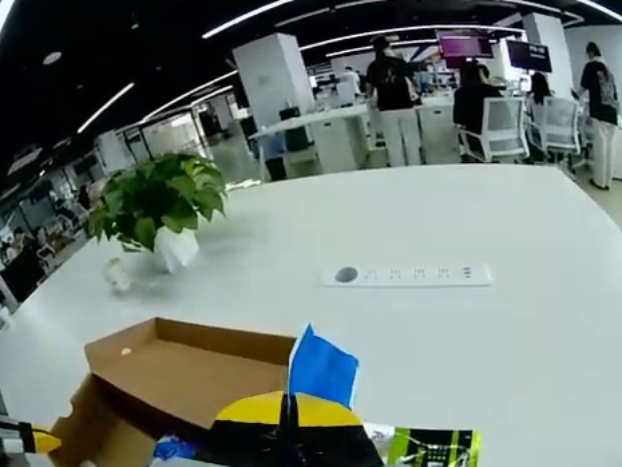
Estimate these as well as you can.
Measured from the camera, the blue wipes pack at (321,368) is 5.1 in away.
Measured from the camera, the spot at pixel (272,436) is 2.6 in away.
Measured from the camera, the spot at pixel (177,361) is 13.4 in away.
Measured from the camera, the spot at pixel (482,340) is 12.0 in away.
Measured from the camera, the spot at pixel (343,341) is 14.6 in away.
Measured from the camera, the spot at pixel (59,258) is 136.8 in away.
